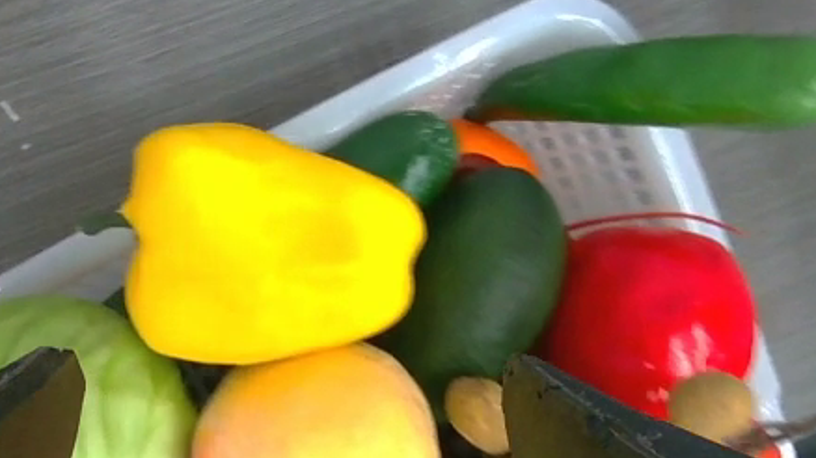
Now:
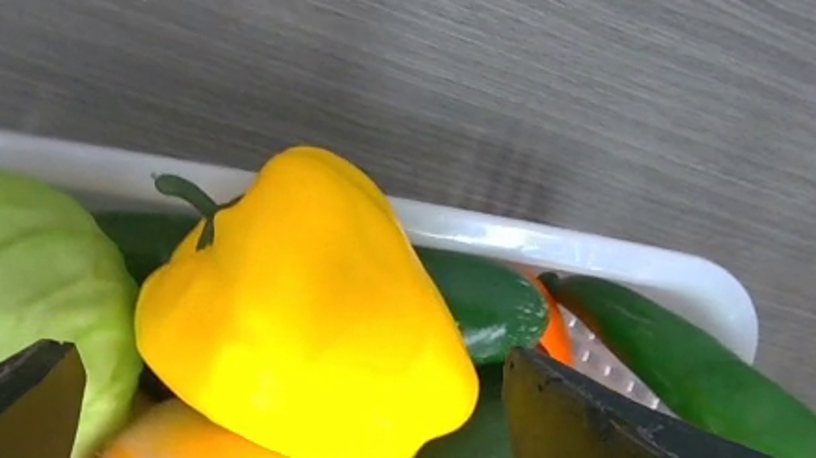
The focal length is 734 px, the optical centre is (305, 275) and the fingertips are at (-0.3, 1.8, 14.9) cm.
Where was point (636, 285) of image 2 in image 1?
[512, 59]
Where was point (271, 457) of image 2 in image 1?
[307, 359]
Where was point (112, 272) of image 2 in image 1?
[106, 317]
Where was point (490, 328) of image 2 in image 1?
[413, 165]
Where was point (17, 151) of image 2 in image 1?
out of view
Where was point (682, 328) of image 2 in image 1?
[564, 59]
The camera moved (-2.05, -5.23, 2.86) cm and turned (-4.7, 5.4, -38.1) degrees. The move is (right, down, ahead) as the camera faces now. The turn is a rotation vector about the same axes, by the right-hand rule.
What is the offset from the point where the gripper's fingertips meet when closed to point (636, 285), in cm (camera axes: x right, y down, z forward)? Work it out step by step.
Match in image 1: (512, 59)
Lens distortion: small
With the camera's turn undone = (512, 59) rotated by (4.7, -5.4, 38.1) degrees = (553, 156)
Disparity in y = 156 - 285 = -129 px
Pixels from centre = 156 - 275 = -119 px
Depth = (focal length * move down - pixels from centre * move ahead) / disparity = (734 * (-5.23) - (-119) * 2.86) / (-129) = (-3838.82 - (-340.34)) / (-129) = -3498.48 / (-129) = 27.1 cm
Right of the camera = (x - centre x) * depth / focal length = (636 - 305) * 27.1 / 734 = 12.2 cm
Down from the camera = (y - centre y) * depth / focal length = (285 - 275) * 27.1 / 734 = 0.4 cm
Offset = (right, down, depth) - fingertips = (12.2, 0.4, 27.1) - (-0.3, 1.8, 14.9) = (12.5, -1.4, 12.2) cm
If I closed now, would that point be between the fingertips? no
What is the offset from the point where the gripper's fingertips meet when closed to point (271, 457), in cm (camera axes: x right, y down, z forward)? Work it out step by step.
Match in image 1: (307, 359)
Lens distortion: small
With the camera's turn undone = (307, 359) rotated by (4.7, -5.4, 38.1) degrees = (210, 264)
Disparity in y = 264 - 457 = -193 px
Pixels from centre = 264 - 275 = -11 px
Depth = (focal length * move down - pixels from centre * move ahead) / disparity = (734 * (-5.23) - (-11) * 2.86) / (-193) = (-3838.82 - (-31.46)) / (-193) = -3807.36 / (-193) = 19.7 cm
Right of the camera = (x - centre x) * depth / focal length = (271 - 305) * 19.7 / 734 = -0.9 cm
Down from the camera = (y - centre y) * depth / focal length = (457 - 275) * 19.7 / 734 = 4.9 cm
Offset = (right, down, depth) - fingertips = (-0.9, 4.9, 19.7) - (-0.3, 1.8, 14.9) = (-0.6, 3.1, 4.8) cm
If I closed now, would that point be between the fingertips? no
